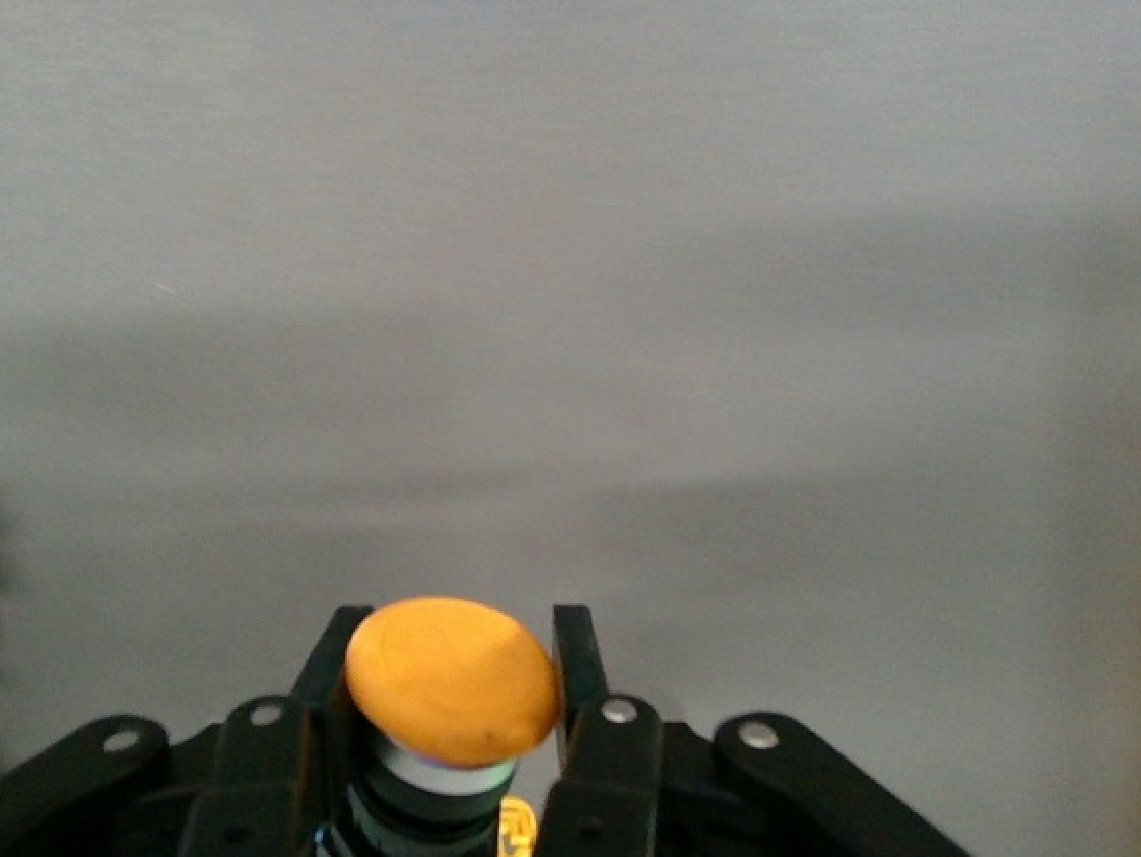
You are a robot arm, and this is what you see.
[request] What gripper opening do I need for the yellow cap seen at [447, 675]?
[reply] Measured across, the yellow cap seen at [447, 675] comes to 3.6 cm.
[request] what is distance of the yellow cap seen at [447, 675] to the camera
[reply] In camera coordinates, the yellow cap seen at [447, 675] has a depth of 12.5 cm.
